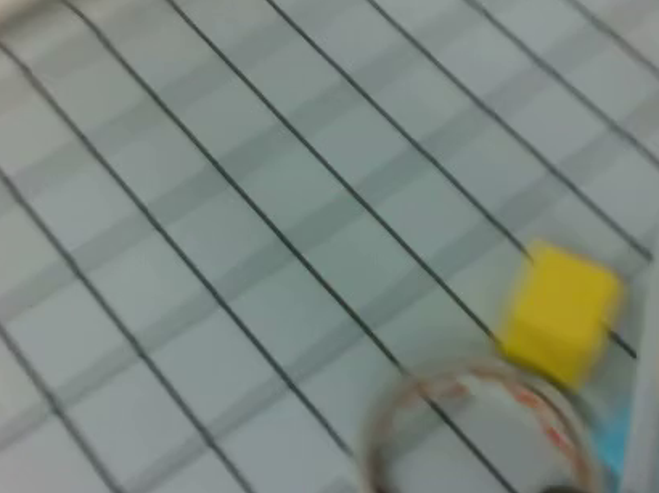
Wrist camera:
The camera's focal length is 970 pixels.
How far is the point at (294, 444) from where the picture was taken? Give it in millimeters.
380 millimeters
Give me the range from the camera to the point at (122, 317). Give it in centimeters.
40.9 centimeters
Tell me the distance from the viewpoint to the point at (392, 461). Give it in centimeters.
37.7 centimeters
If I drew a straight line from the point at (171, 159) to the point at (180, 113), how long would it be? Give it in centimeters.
2.8 centimeters
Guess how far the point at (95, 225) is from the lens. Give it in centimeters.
43.3 centimeters
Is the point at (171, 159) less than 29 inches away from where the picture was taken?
yes
